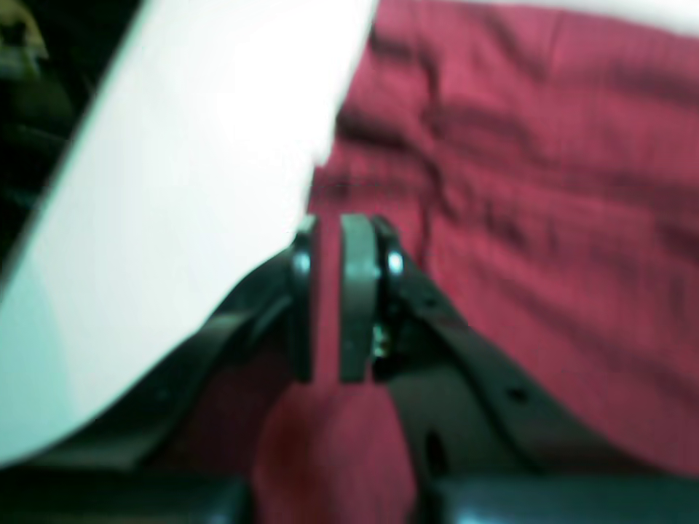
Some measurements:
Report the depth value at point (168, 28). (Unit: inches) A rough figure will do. 11 in
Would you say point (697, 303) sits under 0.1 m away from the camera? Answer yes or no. No
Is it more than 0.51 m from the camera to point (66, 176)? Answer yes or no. No
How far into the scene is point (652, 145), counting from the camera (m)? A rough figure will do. 0.20 m
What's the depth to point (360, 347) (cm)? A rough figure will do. 10 cm
